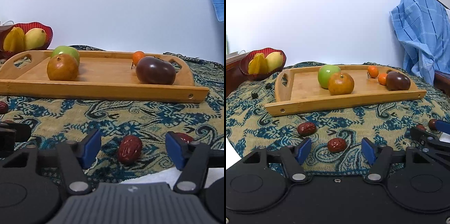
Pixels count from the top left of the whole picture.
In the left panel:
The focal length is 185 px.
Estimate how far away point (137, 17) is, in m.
0.76
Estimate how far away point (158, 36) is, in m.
0.79
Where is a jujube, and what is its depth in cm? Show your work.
Location: (130, 149)
Edges: (118, 147), (141, 153)
Size in pixels = √((141 - 118)² + (153 - 147)²) = 24 px
True size ≈ 2.2 cm
Depth = focal length × true size / size in pixels = 185 × 2.2 / 24 = 17.0 cm
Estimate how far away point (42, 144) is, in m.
0.18
